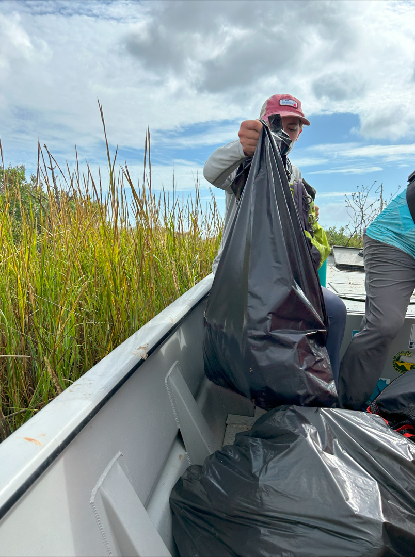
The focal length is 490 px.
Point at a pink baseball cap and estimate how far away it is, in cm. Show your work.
Pixel: (283, 107)
Edge pixels: (263, 104), (303, 112)
Size in the image = √((303 − 263)² + (112 − 104)²) = 41 px
True size ≈ 19.0 cm
Depth = focal length × true size ÷ size in the image = 490 × 19.0 ÷ 41 = 227.1 cm
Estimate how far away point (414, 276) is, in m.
2.409
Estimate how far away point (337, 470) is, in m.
1.351
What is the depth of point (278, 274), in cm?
162.9
